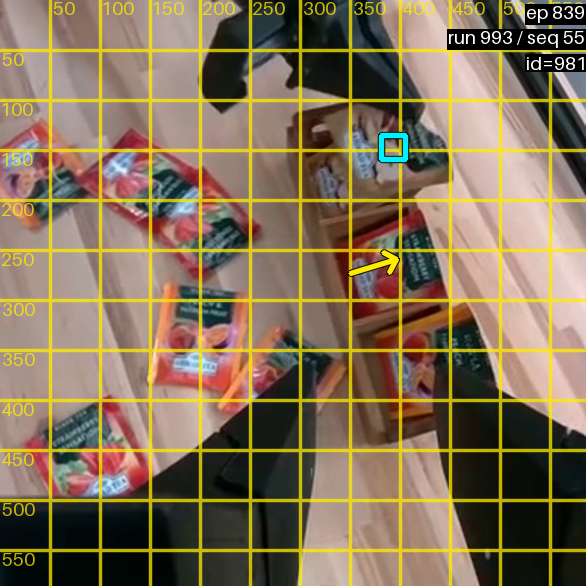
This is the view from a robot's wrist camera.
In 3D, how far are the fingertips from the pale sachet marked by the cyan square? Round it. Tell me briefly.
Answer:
About 11 inches from the pale sachet marked by the cyan square.
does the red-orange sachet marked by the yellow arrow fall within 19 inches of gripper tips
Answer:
yep
